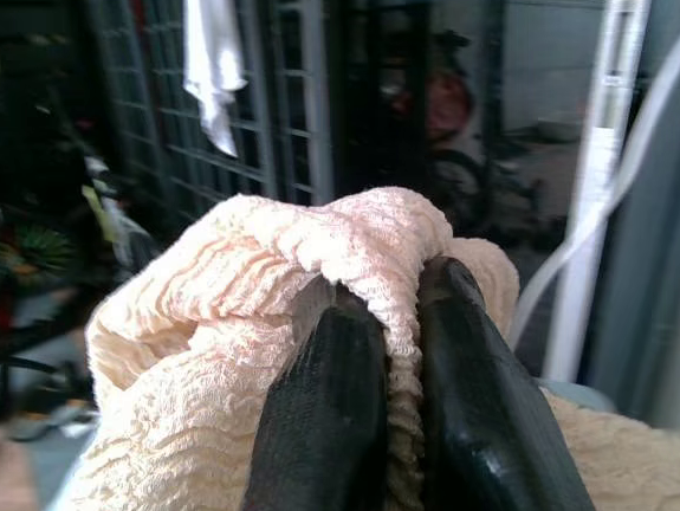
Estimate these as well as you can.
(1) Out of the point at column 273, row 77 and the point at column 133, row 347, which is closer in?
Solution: the point at column 133, row 347
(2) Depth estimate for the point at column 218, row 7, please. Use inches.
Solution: 40.8 in
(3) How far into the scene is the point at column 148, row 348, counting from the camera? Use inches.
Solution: 4.5 in
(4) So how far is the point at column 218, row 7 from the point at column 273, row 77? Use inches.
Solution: 7.3 in
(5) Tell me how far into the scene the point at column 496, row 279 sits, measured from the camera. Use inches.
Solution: 4.3 in
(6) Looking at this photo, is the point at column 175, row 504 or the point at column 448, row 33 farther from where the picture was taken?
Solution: the point at column 448, row 33
